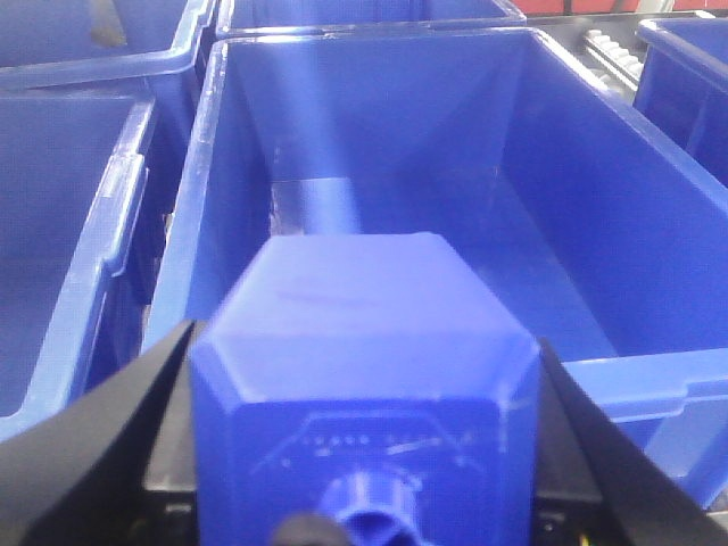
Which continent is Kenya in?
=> Kenya is in Africa.
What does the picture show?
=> A blue gripper with a suction cup is held in front of an empty blue bin, with more blue bins around it.
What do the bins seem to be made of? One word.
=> Plastic
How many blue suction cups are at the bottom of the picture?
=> There is one blue suction cup.
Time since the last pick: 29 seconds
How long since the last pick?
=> It has been 29 seconds since the last pick.
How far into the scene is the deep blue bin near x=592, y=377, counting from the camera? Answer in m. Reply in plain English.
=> Roughly 0.249 m.
